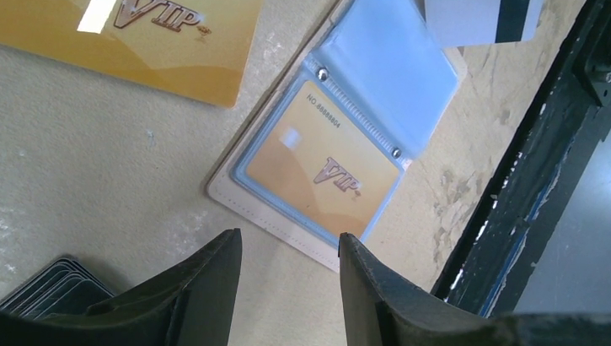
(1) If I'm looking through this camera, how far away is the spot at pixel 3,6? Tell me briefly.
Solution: 11.2 centimetres.
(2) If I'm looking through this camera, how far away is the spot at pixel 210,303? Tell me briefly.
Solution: 9.5 centimetres.
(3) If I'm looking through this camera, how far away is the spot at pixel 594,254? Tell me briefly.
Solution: 43.1 centimetres.
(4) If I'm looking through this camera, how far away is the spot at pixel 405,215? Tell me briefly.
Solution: 24.7 centimetres.
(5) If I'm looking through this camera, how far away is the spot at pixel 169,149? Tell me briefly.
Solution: 15.7 centimetres.
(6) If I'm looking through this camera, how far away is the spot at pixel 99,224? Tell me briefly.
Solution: 14.9 centimetres.
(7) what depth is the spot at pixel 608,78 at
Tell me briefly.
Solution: Estimated at 32.0 centimetres.
